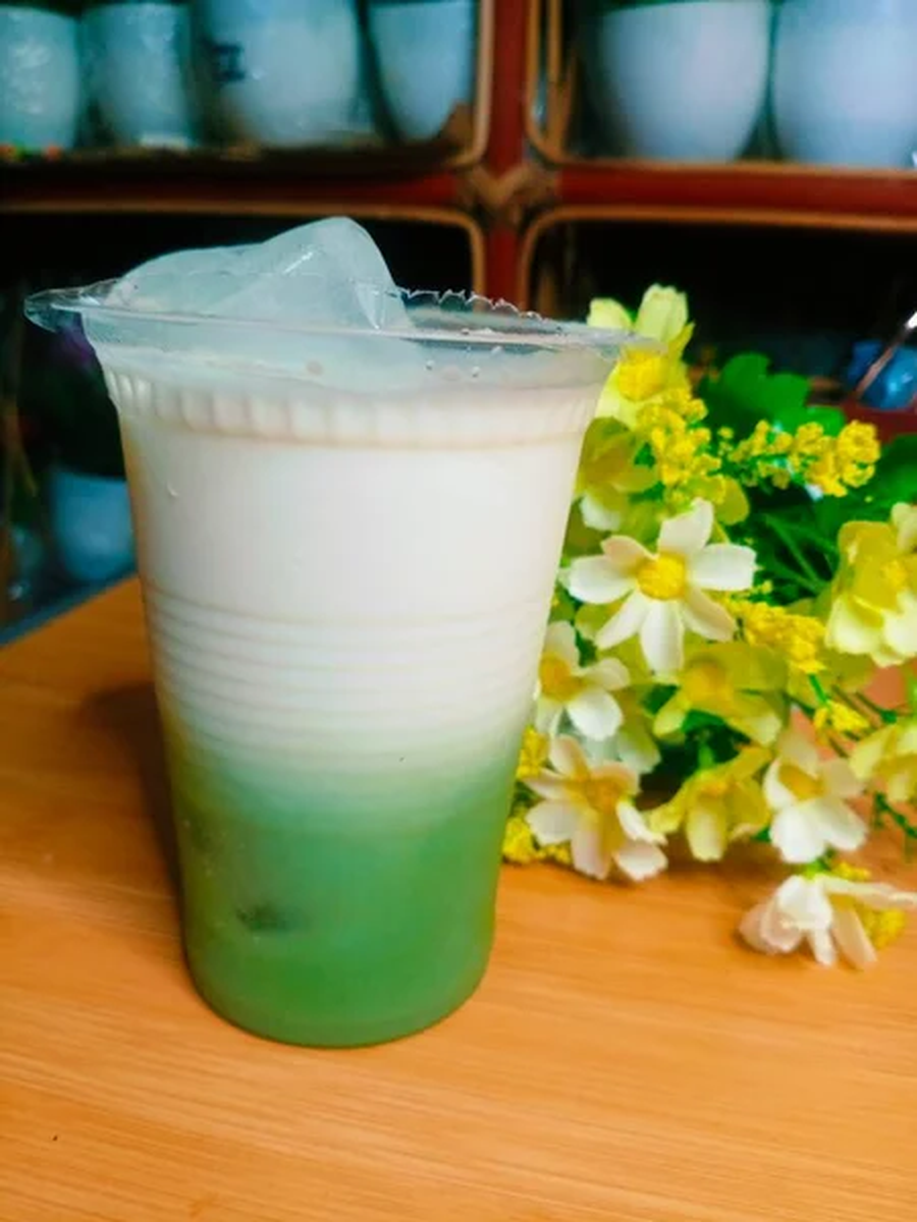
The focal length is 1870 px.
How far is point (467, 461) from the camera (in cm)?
30.0
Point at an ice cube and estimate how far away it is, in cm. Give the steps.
Position in the image: (280, 308)
Opposite edges: (88, 320), (406, 316)
Size in pixels = sqrt((406 - 88)^2 + (320 - 316)^2) = 318 px
True size ≈ 5.4 cm
Depth = focal length * true size / size in pixels = 1870 * 5.4 / 318 = 31.8 cm
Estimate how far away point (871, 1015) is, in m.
0.349
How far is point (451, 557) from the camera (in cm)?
30.6
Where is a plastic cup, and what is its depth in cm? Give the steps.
Position in the image: (341, 634)
Opposite edges: (335, 1043), (365, 292)
Size in pixels = sqrt((365 - 335)^2 + (1043 - 292)^2) = 752 px
True size ≈ 12.6 cm
Depth = focal length * true size / size in pixels = 1870 * 12.6 / 752 = 31.3 cm
